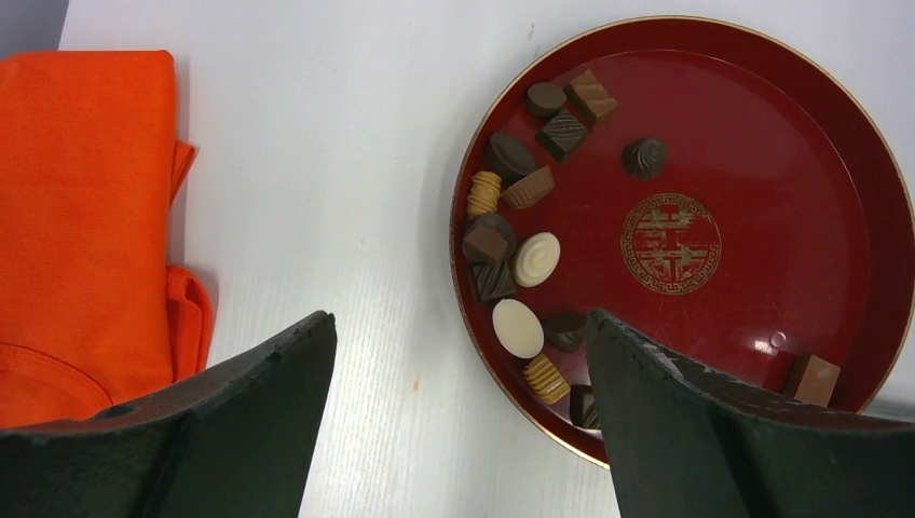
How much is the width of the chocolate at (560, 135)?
Approximately 2.8 centimeters

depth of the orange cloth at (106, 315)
Approximately 28.6 centimeters

